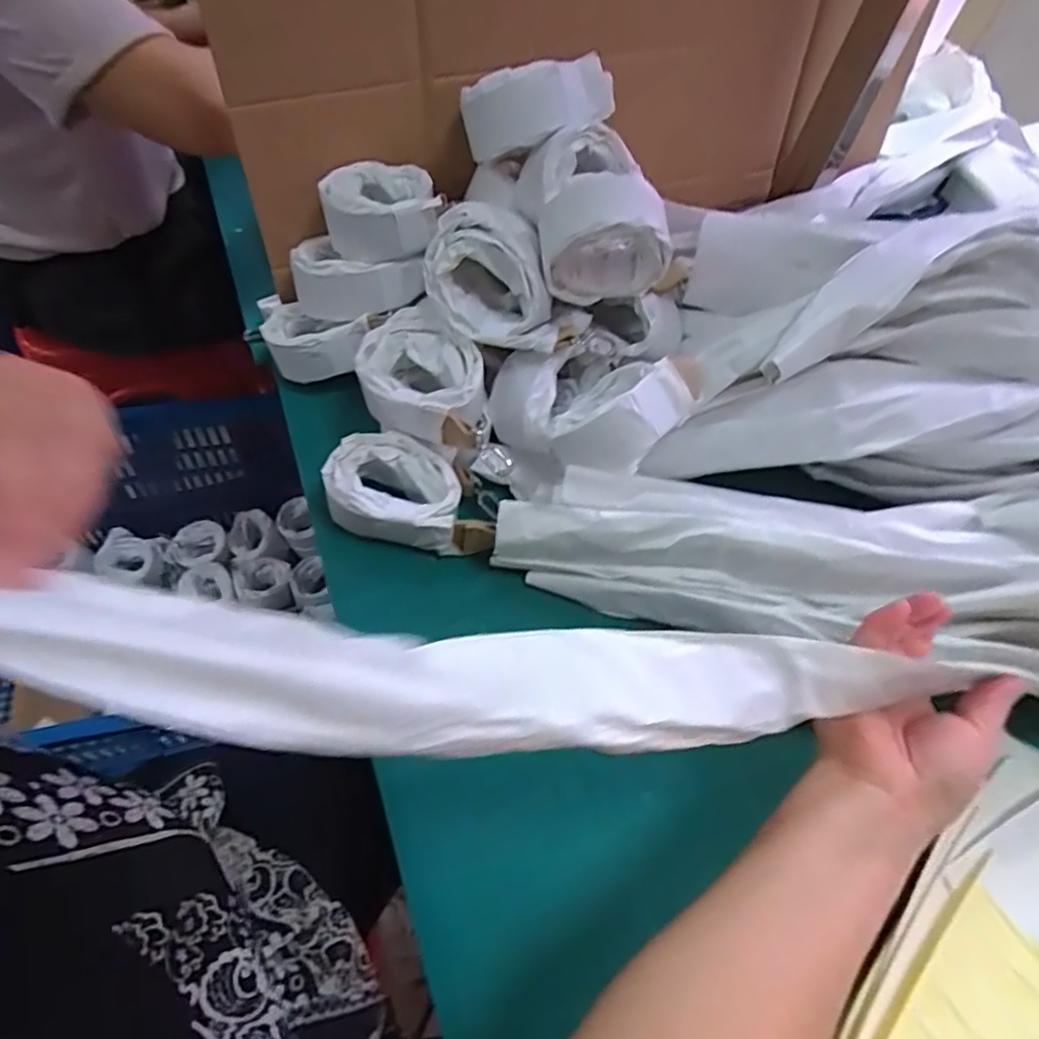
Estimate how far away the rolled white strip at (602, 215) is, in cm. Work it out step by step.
Edge pixels: (561, 130), (628, 298)
True size ≈ 14.5 cm
Size in the image = √((628 - 561)² + (298 - 130)²) = 181 px
Focal length ≈ 650 px
Distance from the camera = focal length · true size / size in the image = 650 · 14.5 / 181 = 52.1 cm
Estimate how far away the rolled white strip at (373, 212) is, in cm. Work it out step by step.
Edge pixels: (321, 207), (443, 207)
True size ≈ 10.5 cm
Size in the image = 443 - 321 = 122 px
Distance from the camera = focal length · true size / size in the image = 650 · 10.5 / 122 = 55.9 cm
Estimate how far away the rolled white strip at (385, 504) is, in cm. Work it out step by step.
Edge pixels: (324, 493), (462, 493)
True size ≈ 10.9 cm
Size in the image = 462 - 324 = 138 px
Distance from the camera = focal length · true size / size in the image = 650 · 10.9 / 138 = 51.3 cm
